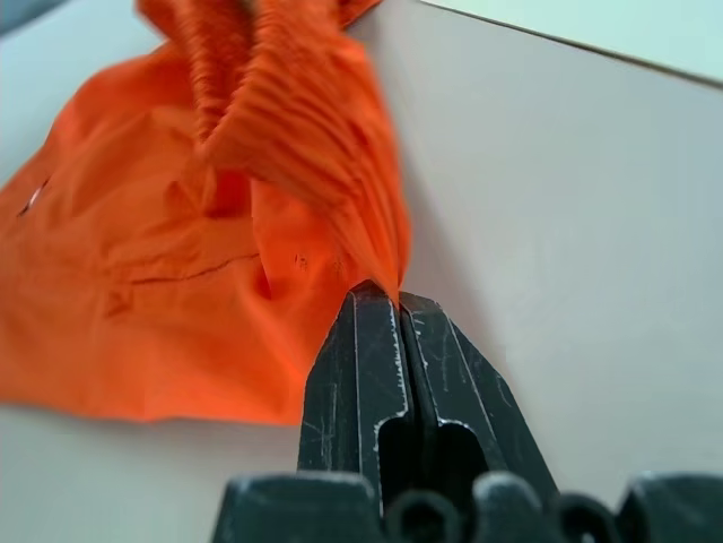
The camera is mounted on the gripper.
Query: Determine whether the spot at 285,275 is positioned at a distance of less than 20 centimetres from the camera.
Result: yes
Query: How far from the camera would you say the spot at 134,77 is (centimetres)? A rough figure will do. Spell it out.
Result: twenty-six centimetres
Query: the spot at 193,209 further than 10 centimetres from cam
Result: yes
Query: By how much does the camera's distance to the spot at 64,125 exceed its distance to the spot at 177,231 (centimetres)? A rough figure will do. Spell it out.
Result: seven centimetres
Query: Would the spot at 23,334 be more than 30 centimetres from the camera in this shot?
Result: no
